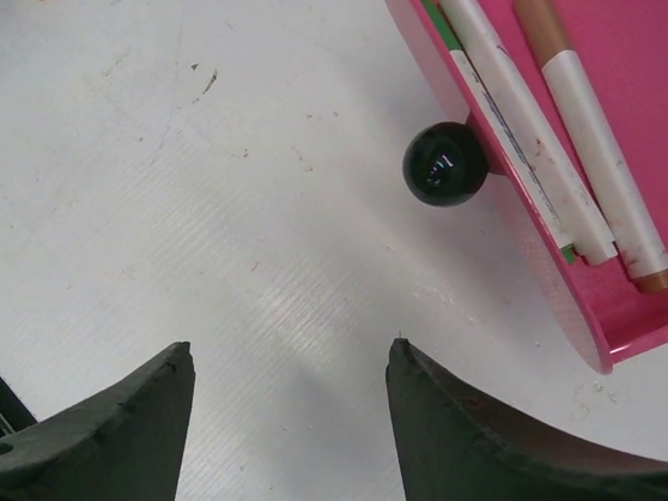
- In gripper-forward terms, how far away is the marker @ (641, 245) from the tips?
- Around 1.8 in
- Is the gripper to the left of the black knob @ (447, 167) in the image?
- Yes
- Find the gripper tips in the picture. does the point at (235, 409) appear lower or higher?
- Lower
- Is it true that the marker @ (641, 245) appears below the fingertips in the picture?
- No
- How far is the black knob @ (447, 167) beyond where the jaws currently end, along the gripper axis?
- Around 2.6 in
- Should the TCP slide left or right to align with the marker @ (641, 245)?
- Right
